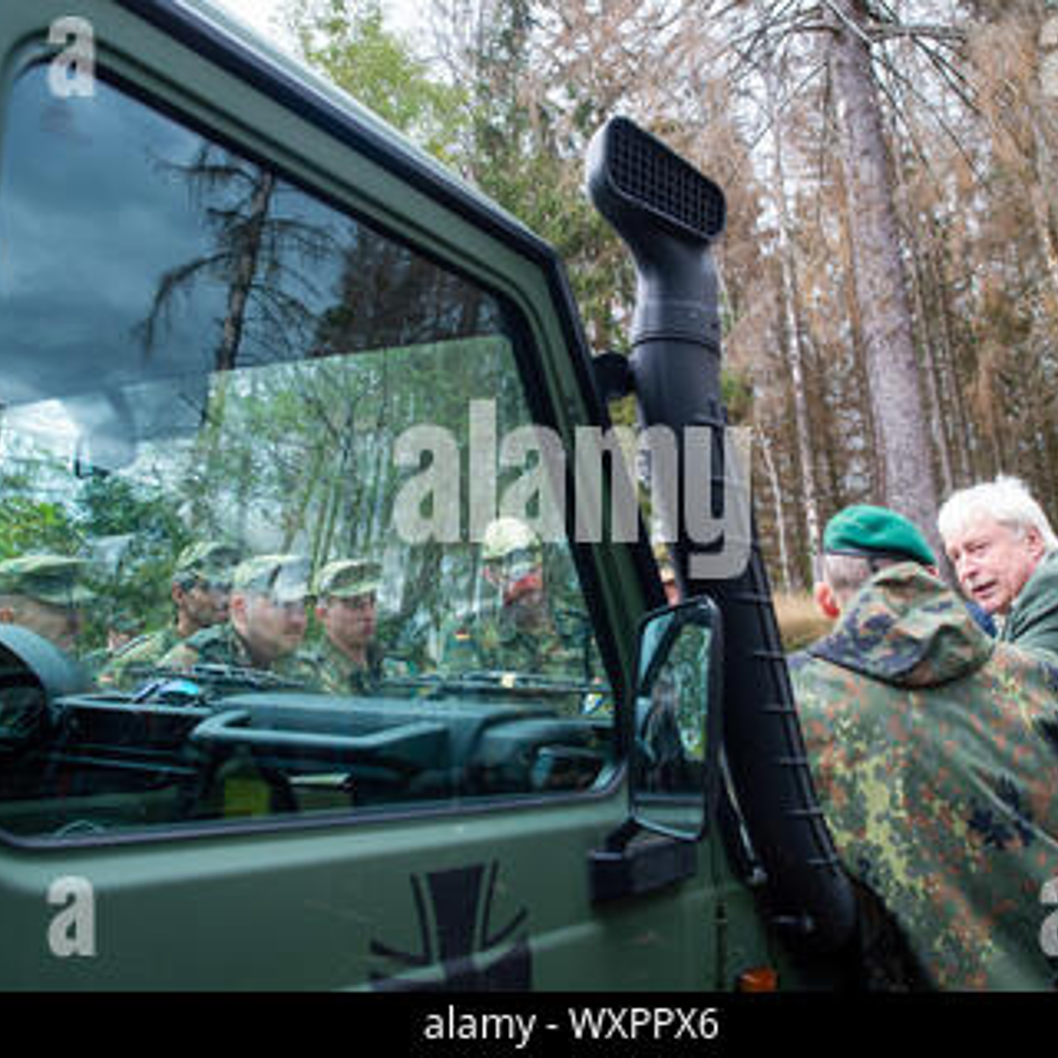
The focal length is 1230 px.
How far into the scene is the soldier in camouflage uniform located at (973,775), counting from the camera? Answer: 1.80 m, roughly.
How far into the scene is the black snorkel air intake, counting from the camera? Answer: 1.63 m, roughly.
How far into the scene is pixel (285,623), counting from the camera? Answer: 1.42 m, roughly.
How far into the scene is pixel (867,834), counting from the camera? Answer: 1.80 m, roughly.
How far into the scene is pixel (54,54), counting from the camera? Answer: 1.12 m, roughly.
